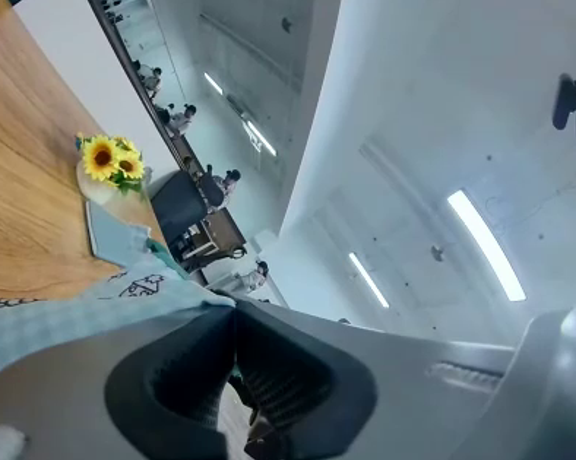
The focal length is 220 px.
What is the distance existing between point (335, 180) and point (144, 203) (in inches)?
136.35

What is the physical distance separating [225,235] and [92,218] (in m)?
4.803

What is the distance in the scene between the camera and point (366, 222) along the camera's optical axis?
398.5 centimetres

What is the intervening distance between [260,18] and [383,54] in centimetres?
253.7

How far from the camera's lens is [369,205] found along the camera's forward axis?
3706 millimetres

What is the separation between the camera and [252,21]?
2790 mm

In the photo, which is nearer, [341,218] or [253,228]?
[341,218]

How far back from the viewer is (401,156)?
274.0 cm

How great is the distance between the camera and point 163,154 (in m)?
0.988

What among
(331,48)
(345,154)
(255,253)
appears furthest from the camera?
(255,253)

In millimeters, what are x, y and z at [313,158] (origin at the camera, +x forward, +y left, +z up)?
(2638, -334, 869)

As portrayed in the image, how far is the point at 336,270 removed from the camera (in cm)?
504.5

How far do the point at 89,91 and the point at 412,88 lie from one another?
278.3 cm

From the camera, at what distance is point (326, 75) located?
1452 millimetres

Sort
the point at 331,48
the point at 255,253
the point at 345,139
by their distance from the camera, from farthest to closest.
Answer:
the point at 255,253, the point at 345,139, the point at 331,48

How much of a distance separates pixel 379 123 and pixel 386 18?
5.184 ft

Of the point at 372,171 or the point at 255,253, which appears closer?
the point at 372,171

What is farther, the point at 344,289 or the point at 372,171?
the point at 344,289

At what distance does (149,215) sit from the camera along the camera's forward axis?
33.15 inches

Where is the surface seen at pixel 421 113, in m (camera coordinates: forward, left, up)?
(2.135, -1.542, 1.214)

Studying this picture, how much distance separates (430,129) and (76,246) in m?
2.968

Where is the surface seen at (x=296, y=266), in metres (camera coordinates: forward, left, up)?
(4.941, -0.185, -0.805)

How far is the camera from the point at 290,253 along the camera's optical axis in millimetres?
5004
